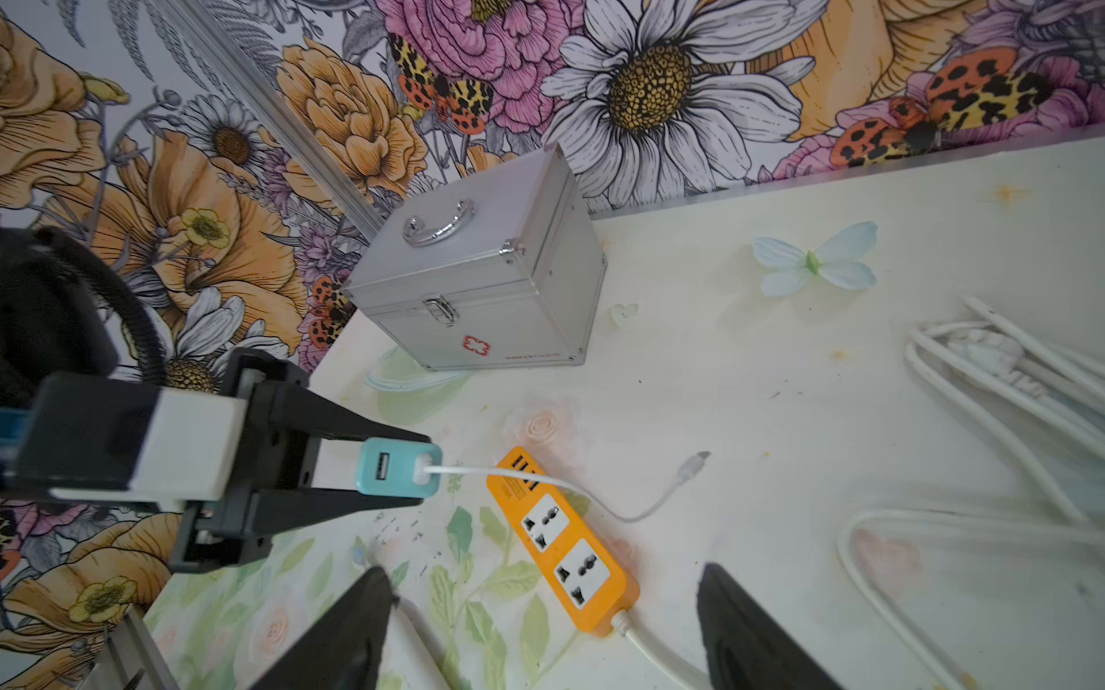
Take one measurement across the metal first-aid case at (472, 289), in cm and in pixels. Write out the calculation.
Real span ≈ 29.3 cm
Edge pixels: (378, 325), (598, 242)
Span in the image = sqrt((598 - 378)^2 + (325 - 242)^2) = 235 px
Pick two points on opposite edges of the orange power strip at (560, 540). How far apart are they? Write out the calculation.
Real span ≈ 5.0 cm
Edge pixels: (535, 562), (584, 521)
Span in the image = sqrt((584 - 535)^2 + (562 - 521)^2) = 64 px
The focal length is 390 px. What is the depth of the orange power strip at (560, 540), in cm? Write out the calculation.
Distance from the camera = focal length * real span / span in the image = 390 * 5.0 / 64 = 30.5 cm
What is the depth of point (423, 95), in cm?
58.3
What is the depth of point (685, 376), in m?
0.378
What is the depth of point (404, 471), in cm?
20.7
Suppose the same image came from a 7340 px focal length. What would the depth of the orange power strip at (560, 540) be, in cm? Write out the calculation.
Distance from the camera = focal length * real span / span in the image = 7340 * 5.0 / 64 = 573.4 cm
